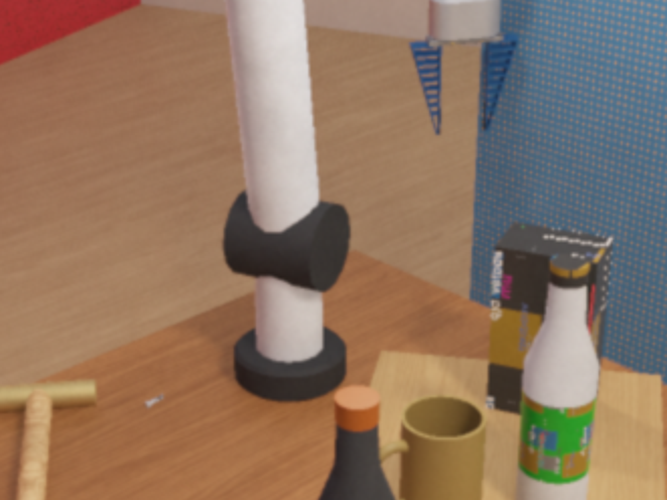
Of the surface at (569, 448) and the surface at (275, 380), which is a longer way from the camera? Use a full sentence.
=> Of the pair the surface at (569, 448) and the surface at (275, 380), the one farther out is the surface at (275, 380).
what is distance between the mug at (440, 468) and the surface at (452, 486)
Use a full sentence.
=> Between the mug at (440, 468) and the surface at (452, 486), the distance is 0.021 meters.
Depth to the mug at (440, 468), please. Use a full sentence.
=> From the look of it, the mug at (440, 468) is 1.103 meters from the camera.
